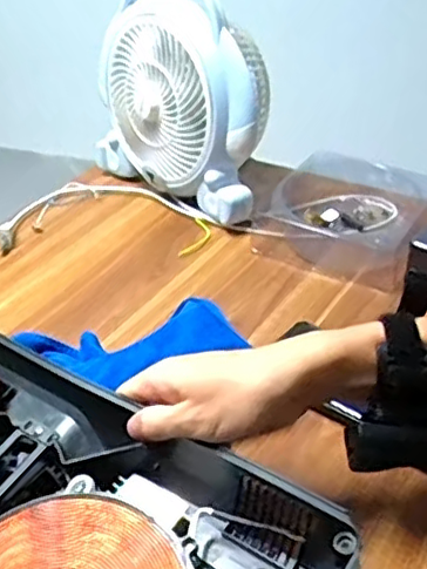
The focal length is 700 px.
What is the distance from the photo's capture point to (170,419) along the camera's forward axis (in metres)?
0.434

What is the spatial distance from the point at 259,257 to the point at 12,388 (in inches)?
13.21

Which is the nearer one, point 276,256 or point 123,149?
point 276,256

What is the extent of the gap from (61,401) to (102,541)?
137 mm

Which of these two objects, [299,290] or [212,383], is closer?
[212,383]

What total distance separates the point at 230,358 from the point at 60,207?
1.680 feet

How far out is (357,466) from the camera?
443 millimetres

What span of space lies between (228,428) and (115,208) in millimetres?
513

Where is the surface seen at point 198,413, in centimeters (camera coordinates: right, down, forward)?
(-0.9, 7.9, 42.9)

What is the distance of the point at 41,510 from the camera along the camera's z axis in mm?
420

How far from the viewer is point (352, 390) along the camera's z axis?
42.8cm

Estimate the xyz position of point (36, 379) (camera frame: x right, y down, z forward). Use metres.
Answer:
(-0.133, 0.071, 0.525)

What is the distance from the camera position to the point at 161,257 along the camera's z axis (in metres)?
0.783

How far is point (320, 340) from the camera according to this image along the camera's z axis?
16.99 inches

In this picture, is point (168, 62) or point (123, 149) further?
point (123, 149)

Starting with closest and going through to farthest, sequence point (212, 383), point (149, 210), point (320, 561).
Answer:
point (320, 561) < point (212, 383) < point (149, 210)

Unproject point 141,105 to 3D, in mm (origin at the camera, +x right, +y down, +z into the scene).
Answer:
(-86, -215, 839)

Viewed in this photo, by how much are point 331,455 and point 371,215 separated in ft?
1.215

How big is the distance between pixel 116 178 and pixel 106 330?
1.054ft

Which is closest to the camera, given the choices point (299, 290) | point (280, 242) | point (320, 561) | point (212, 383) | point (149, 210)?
point (320, 561)

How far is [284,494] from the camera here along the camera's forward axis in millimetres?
406

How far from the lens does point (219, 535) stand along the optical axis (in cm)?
43.1

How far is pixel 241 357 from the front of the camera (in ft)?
1.458
